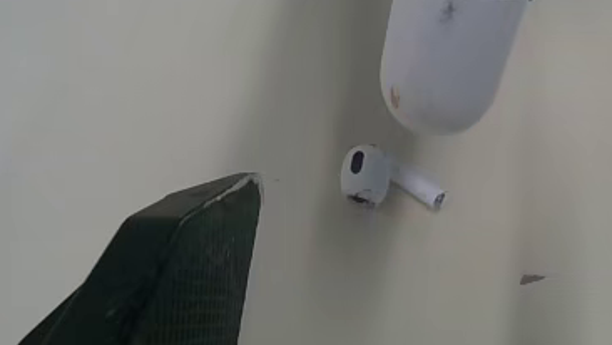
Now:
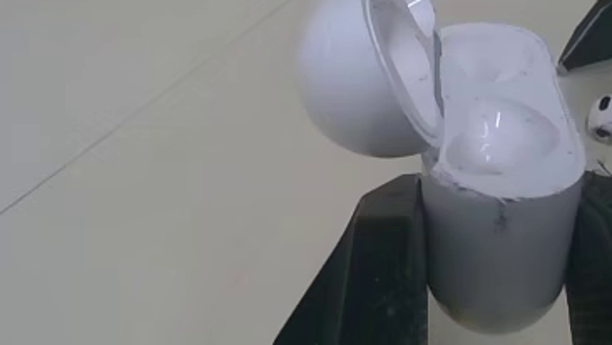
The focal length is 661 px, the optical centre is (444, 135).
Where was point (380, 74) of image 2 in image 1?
moved
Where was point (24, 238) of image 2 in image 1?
out of view
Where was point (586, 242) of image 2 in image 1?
on the gripper
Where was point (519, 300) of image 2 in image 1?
on the gripper
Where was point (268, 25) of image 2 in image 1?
out of view
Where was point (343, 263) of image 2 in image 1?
on the gripper
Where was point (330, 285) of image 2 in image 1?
on the gripper
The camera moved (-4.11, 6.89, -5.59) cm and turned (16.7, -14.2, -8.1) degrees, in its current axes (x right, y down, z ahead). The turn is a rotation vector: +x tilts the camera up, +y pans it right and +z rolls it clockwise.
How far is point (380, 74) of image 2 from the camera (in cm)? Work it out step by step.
Same point in image 1: it moved, so can't triangulate
Estimated depth: about 8.4 cm
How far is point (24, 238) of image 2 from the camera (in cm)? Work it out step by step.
Same point in image 1: out of view, so can't triangulate
Estimated depth: about 21.3 cm
